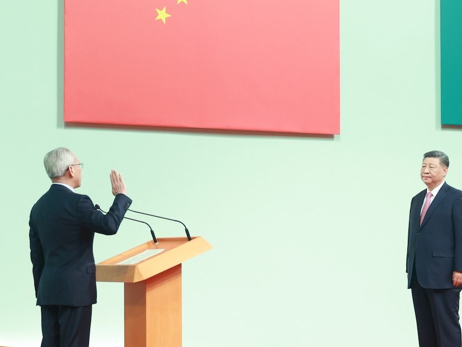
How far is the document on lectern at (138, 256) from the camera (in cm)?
399.2
